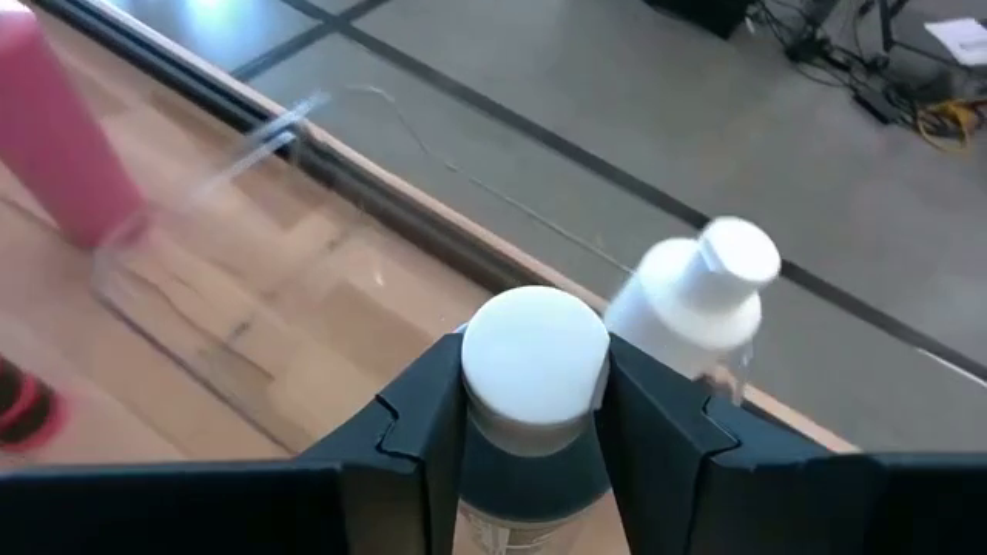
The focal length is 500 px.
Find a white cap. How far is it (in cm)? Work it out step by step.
Position in the image: (535, 339)
Edges: (535, 287), (535, 455)
Apparent size = 455 - 287 = 168 px
Physical size ~ 3.3 cm
Depth = focal length * physical size / apparent size = 500 * 3.3 / 168 = 9.8 cm
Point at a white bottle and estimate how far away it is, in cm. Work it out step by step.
Position in the image: (683, 313)
Edges: (647, 254), (756, 327)
Apparent size = sqrt((756 - 647)**2 + (327 - 254)**2) = 131 px
Physical size ~ 4.8 cm
Depth = focal length * physical size / apparent size = 500 * 4.8 / 131 = 18.3 cm
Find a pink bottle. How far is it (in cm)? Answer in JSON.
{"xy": [56, 151], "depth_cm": 25.7}
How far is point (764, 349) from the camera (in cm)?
139.0
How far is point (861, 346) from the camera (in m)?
1.45
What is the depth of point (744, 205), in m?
1.70
